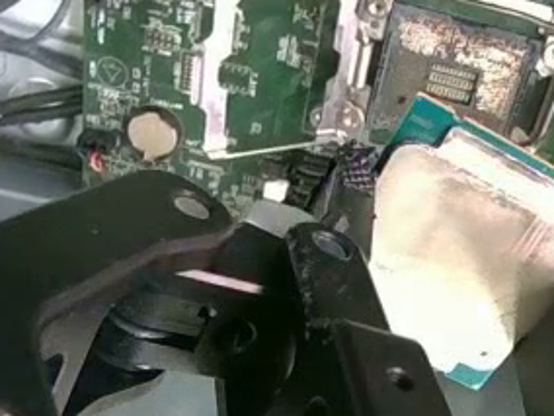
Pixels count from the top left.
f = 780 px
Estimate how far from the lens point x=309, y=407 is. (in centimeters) About 9.0 cm.
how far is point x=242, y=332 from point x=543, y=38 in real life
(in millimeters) About 225 mm.
